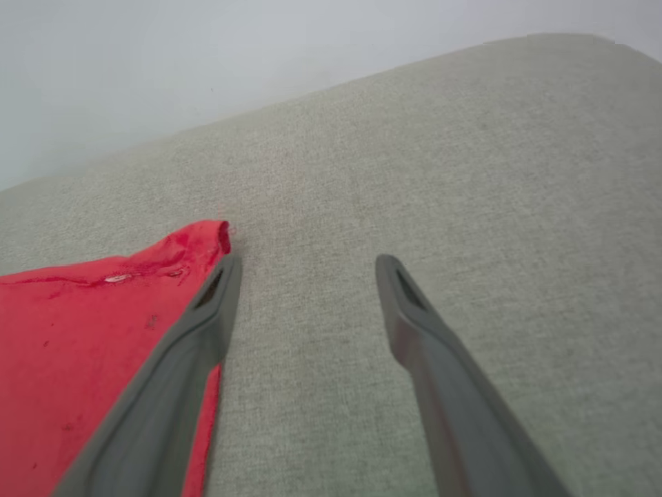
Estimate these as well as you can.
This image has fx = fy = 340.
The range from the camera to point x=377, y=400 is 13.6 centimeters.
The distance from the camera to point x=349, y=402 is 13.7 centimeters.
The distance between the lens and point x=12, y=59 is 39.6 centimeters.
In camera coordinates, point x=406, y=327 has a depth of 8.1 centimeters.
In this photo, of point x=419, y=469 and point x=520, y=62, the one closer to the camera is point x=419, y=469.
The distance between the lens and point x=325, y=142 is 25.0 centimeters.
